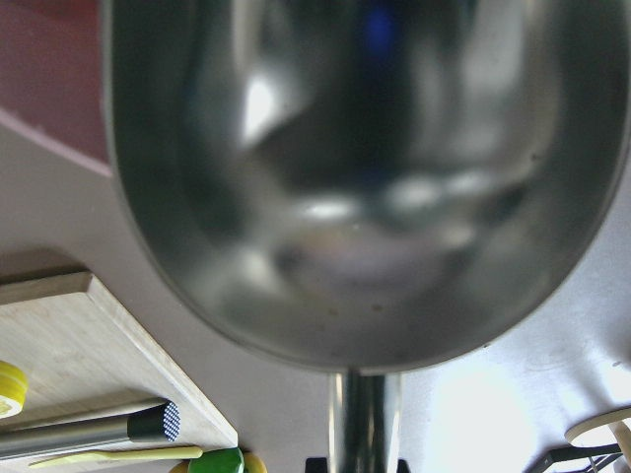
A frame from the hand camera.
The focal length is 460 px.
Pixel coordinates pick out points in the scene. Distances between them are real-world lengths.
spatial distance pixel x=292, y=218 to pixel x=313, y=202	0.6 cm
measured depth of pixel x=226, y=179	10.4 cm
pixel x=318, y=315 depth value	10.4 cm
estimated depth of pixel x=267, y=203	10.5 cm
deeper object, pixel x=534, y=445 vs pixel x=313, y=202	pixel x=534, y=445
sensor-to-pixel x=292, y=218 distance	10.5 cm
